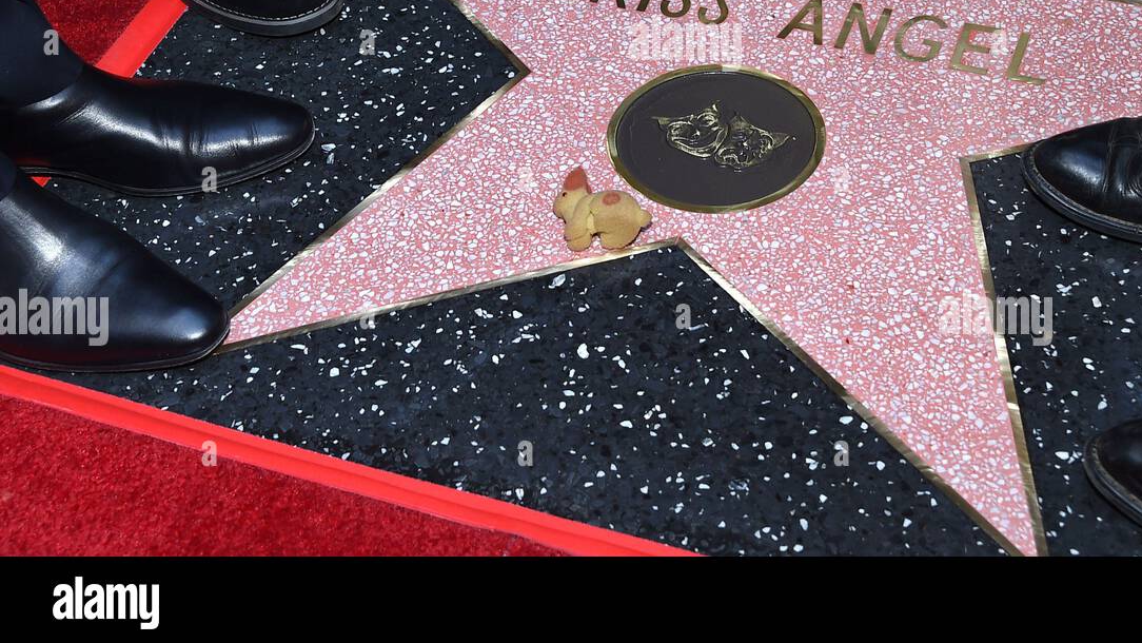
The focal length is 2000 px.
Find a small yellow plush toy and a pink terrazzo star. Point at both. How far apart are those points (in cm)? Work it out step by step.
Small yellow plush toy: pixel (597, 214), depth: about 160.8 cm
Pink terrazzo star: pixel (872, 110), depth: about 170.7 cm
Gap in the image plane: about 24.5 cm
Depth gap = 170.7 - 160.8 = 9.9 cm
Distance = sqrt(gap in the image plane^2 + depth gap^2) = sqrt(24.5^2 + 9.9^2) = 26.4 cm
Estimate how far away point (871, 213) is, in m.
1.63
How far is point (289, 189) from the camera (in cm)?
168.8
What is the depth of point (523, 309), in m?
1.59
